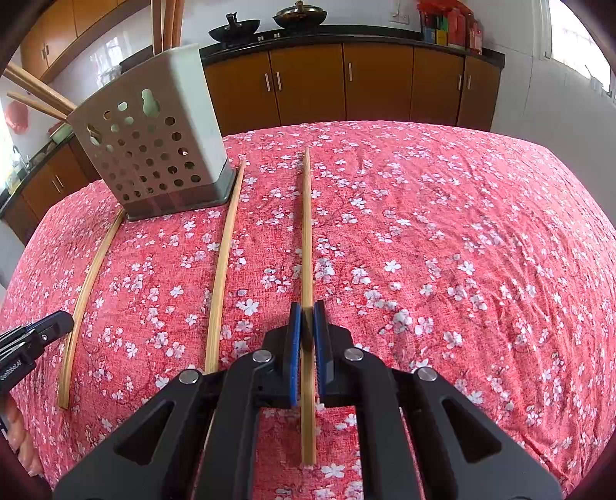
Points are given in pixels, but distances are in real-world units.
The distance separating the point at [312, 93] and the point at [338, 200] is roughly 1193 mm.
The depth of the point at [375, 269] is 144 mm.
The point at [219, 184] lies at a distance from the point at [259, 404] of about 180 mm.
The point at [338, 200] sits 189 mm from the camera.
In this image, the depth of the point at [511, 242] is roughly 144 mm.
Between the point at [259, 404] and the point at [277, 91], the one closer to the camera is the point at [259, 404].
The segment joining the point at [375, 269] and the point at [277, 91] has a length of 1255 mm.
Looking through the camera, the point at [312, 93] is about 1076 mm away.
